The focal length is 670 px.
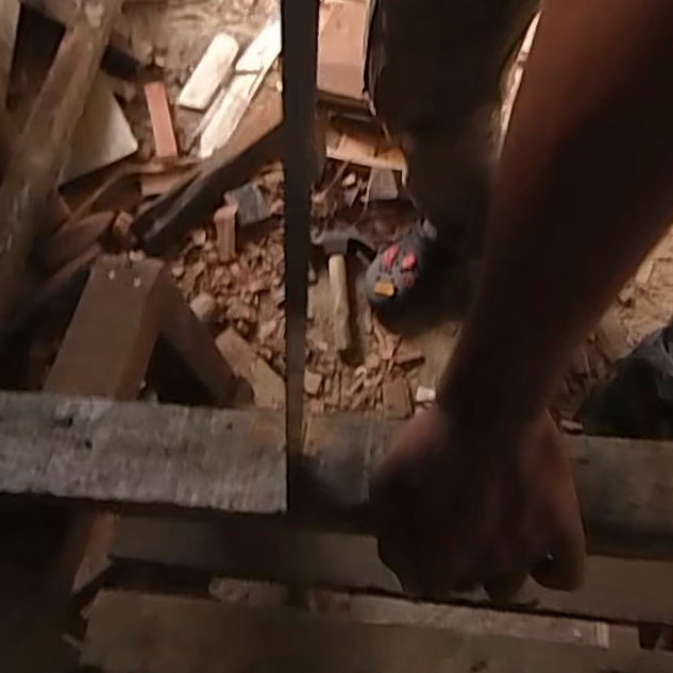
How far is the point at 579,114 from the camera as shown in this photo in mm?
189

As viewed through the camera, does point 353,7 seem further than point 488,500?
Yes

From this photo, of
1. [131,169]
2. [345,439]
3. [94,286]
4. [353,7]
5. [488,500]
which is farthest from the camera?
[131,169]

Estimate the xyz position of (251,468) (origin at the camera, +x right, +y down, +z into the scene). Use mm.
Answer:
(-45, 72, 377)

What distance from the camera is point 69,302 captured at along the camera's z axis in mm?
1109

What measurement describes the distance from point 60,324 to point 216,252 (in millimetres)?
263

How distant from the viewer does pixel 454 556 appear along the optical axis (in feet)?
1.073

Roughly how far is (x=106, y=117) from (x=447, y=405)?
1140 millimetres

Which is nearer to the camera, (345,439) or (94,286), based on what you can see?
(345,439)

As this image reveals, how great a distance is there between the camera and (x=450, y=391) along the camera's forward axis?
1.044ft

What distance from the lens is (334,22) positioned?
111.1 centimetres

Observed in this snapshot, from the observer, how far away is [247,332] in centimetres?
107.1

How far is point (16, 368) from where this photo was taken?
101.9 centimetres

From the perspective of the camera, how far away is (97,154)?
1.223 m

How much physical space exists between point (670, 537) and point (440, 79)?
43.8cm

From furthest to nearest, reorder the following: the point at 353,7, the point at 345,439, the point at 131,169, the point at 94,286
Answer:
the point at 131,169 > the point at 353,7 > the point at 94,286 > the point at 345,439

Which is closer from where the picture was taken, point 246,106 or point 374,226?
point 374,226

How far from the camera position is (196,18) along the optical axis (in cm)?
143.3

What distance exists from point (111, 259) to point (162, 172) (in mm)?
785

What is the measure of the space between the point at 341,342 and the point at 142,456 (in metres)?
0.669

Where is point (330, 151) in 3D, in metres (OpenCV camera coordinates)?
(-0.009, -0.337, 1.221)

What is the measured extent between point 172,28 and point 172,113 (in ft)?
0.803

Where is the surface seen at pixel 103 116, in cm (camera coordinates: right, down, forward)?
(-41.9, -40.2, 126.7)
